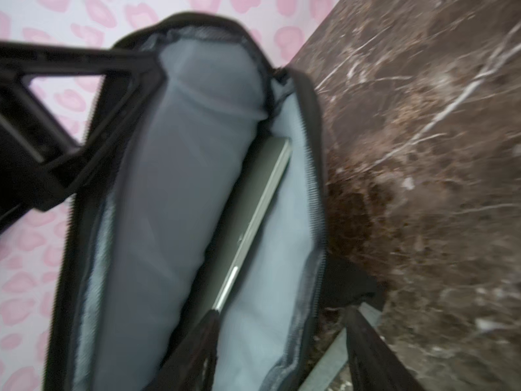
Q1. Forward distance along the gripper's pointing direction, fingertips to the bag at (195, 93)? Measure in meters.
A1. 0.085 metres

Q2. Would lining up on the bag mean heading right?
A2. no

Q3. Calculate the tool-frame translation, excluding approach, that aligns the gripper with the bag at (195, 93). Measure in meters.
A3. left 0.054 metres; up 0.081 metres

